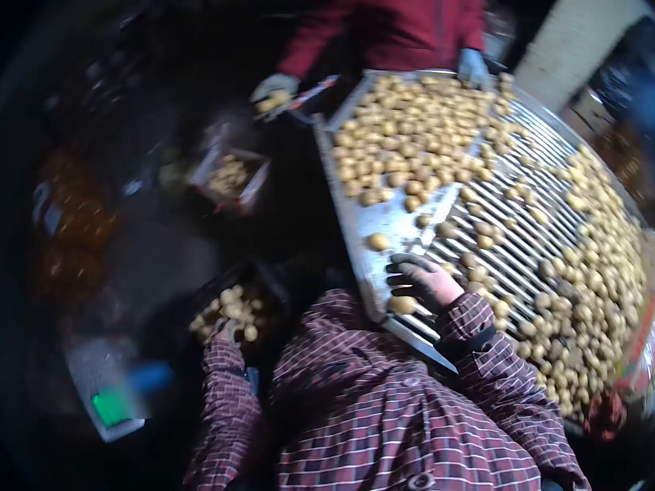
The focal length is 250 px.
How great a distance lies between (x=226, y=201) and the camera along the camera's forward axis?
900mm

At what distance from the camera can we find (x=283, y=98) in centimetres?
65.1

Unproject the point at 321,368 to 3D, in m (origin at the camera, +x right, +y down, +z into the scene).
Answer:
(-0.014, 0.222, 0.417)

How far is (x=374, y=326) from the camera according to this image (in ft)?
1.657

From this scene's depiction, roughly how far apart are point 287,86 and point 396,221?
1.682 feet

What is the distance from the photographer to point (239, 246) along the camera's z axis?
3.931 feet

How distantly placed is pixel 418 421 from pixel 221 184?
0.988 metres

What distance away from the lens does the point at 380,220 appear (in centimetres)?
60.2

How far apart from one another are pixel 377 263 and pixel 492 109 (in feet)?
2.221

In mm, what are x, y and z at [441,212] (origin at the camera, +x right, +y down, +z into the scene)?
(289, -83, 593)

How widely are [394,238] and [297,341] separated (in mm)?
326

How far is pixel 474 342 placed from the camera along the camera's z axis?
31.5cm

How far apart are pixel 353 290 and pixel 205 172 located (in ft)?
2.505

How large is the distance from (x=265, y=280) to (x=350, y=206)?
321 mm

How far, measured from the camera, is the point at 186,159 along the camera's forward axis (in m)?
1.408

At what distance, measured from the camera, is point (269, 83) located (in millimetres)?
619

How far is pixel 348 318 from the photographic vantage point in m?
0.523

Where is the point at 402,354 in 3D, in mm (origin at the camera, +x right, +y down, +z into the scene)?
(135, 202, 420)
